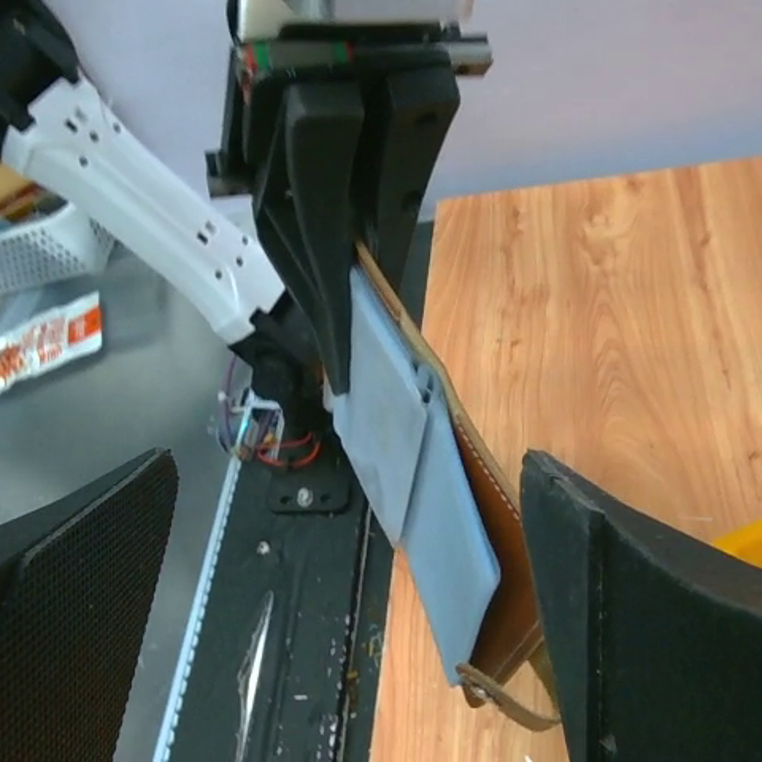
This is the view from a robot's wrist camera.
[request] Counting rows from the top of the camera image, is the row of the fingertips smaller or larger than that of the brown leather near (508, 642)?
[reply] smaller
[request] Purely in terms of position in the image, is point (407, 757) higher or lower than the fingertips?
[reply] lower
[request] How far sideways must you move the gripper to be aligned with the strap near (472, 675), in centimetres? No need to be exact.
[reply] 4 centimetres right
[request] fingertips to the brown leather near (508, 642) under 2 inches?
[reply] nope
